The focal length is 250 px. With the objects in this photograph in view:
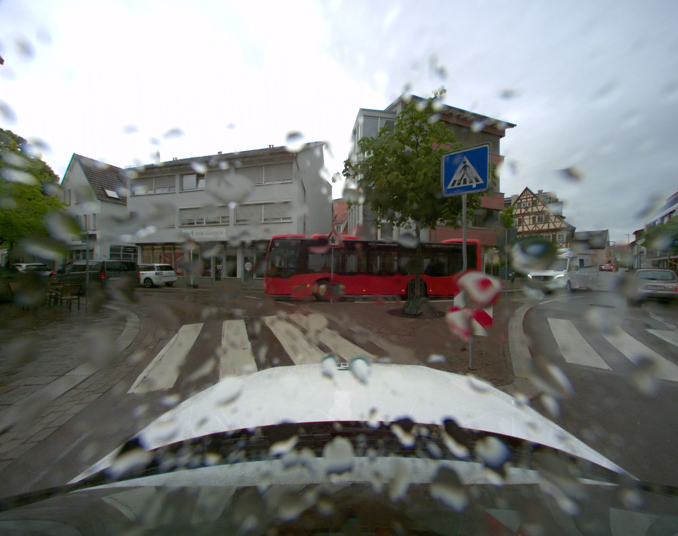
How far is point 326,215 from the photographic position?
2370 centimetres

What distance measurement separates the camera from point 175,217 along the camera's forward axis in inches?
782

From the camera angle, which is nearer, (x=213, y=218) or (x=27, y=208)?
(x=27, y=208)

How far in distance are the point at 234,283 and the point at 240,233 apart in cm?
393

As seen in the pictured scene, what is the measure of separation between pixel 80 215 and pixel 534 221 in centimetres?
5498

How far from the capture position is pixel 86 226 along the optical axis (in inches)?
918

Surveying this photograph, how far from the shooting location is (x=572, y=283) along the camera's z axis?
15.4 meters

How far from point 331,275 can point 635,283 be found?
13988 mm

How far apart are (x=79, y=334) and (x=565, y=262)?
2272 cm

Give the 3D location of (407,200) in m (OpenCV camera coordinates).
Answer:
(1.58, -1.61, 6.29)

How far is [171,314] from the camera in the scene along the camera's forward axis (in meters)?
8.31

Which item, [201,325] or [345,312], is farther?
[345,312]

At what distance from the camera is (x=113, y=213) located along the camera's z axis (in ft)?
77.5

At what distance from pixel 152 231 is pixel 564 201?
74.5m

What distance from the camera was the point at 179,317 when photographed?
7.93 metres

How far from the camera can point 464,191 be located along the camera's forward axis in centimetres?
449

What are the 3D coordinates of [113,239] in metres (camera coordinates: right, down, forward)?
(-21.48, -2.54, 23.68)

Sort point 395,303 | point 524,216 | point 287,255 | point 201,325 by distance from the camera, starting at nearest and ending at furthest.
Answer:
1. point 201,325
2. point 395,303
3. point 287,255
4. point 524,216

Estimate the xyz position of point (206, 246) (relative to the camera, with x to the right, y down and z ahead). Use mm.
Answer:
(-11640, -1686, 21553)

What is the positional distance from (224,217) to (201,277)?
537 cm

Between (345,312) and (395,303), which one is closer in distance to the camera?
(345,312)

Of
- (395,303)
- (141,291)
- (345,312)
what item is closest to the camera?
(345,312)

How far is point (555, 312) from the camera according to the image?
8.11m
